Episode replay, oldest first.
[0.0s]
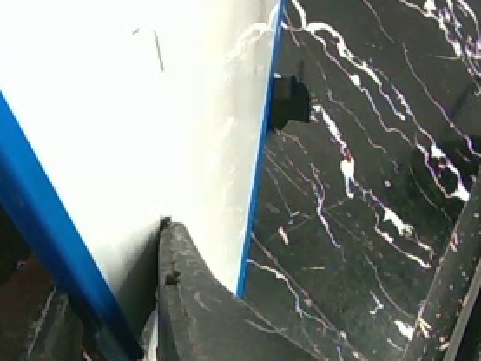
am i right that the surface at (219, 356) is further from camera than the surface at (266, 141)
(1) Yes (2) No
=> (2) No
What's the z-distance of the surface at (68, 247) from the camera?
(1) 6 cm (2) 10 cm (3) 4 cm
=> (2) 10 cm
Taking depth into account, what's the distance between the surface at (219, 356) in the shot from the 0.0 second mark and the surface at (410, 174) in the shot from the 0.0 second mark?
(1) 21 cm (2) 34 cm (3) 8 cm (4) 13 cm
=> (2) 34 cm
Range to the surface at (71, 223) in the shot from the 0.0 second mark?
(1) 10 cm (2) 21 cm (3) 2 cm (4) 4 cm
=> (1) 10 cm
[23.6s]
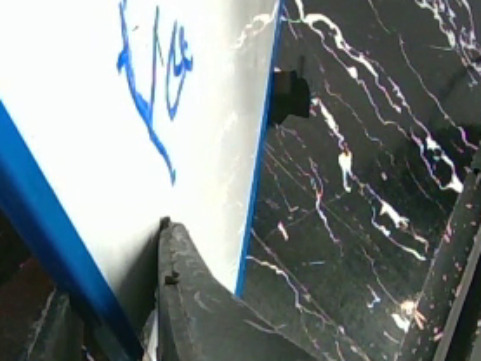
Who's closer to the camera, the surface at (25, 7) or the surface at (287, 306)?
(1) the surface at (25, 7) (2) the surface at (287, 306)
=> (1) the surface at (25, 7)
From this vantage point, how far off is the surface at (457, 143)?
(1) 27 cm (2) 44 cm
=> (2) 44 cm
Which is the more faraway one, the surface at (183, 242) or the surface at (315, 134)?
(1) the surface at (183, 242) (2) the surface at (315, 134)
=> (2) the surface at (315, 134)
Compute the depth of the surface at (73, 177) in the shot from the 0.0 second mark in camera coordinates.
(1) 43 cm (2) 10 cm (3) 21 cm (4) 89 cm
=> (2) 10 cm
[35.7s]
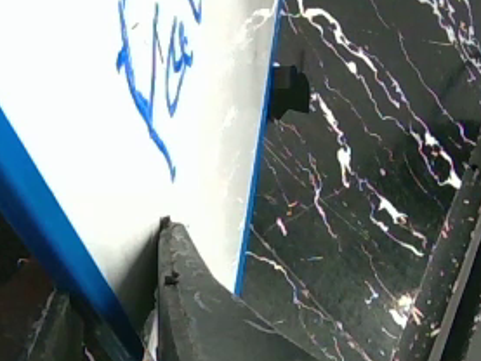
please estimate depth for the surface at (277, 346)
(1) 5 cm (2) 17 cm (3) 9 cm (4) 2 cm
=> (3) 9 cm
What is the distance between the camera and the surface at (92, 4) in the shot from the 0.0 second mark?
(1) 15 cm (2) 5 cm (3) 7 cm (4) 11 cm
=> (4) 11 cm
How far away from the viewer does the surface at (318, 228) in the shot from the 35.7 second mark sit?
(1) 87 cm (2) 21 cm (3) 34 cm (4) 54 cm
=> (3) 34 cm
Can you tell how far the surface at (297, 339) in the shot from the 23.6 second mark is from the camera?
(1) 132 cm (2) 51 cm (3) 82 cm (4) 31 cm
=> (4) 31 cm
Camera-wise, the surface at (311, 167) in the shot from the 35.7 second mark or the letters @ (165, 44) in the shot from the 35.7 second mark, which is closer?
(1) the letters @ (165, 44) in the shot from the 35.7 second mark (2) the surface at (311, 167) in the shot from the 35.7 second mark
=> (1) the letters @ (165, 44) in the shot from the 35.7 second mark
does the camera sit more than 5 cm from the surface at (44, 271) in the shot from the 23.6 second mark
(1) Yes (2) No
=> (1) Yes
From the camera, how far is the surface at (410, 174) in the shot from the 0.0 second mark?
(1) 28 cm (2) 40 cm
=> (2) 40 cm
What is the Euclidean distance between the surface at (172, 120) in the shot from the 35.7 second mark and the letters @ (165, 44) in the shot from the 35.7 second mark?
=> 2 cm
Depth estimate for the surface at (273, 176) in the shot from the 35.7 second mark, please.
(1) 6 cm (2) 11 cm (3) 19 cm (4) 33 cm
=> (4) 33 cm
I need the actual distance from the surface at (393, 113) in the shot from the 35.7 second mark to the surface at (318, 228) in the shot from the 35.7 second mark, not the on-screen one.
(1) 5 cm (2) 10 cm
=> (2) 10 cm
